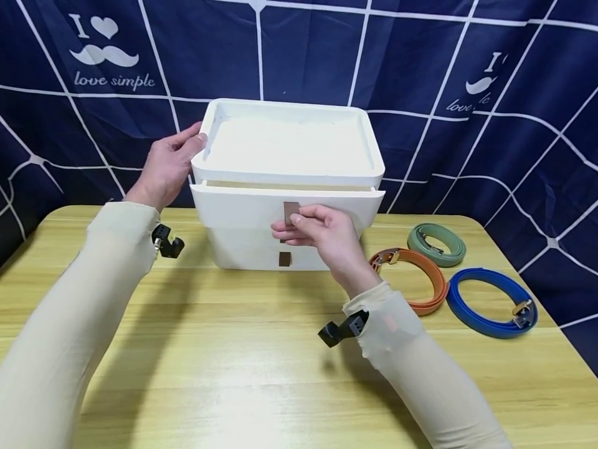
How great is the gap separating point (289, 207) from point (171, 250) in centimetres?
17.4

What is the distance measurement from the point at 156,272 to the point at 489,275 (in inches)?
25.16

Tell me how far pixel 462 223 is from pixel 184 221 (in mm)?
688

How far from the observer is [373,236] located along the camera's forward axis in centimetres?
66.4

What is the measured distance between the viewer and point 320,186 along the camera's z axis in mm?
413

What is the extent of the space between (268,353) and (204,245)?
277mm

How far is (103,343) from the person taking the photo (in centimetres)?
29.5

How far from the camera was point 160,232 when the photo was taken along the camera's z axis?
0.37 metres

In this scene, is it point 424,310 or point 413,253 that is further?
point 413,253

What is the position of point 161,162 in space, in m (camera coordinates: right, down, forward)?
(-0.179, -0.090, 0.383)

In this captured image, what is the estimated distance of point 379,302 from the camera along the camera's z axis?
12.83 inches

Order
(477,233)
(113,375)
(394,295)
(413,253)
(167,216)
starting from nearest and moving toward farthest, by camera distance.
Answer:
(394,295) → (113,375) → (413,253) → (167,216) → (477,233)

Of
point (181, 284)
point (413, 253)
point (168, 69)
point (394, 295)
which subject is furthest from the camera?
point (413, 253)

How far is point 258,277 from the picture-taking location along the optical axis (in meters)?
0.56

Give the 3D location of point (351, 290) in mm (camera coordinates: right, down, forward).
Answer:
(64, 90, 353)

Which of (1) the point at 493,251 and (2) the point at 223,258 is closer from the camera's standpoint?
(2) the point at 223,258

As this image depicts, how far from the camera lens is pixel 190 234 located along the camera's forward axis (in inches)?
24.14

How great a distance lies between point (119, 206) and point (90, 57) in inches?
11.75

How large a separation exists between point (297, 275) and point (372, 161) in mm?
281

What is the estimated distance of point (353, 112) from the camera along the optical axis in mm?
511

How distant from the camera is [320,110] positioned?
1.710 feet

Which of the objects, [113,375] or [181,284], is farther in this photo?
[181,284]

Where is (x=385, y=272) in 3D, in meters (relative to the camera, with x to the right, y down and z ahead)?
(0.179, 0.108, 0.592)
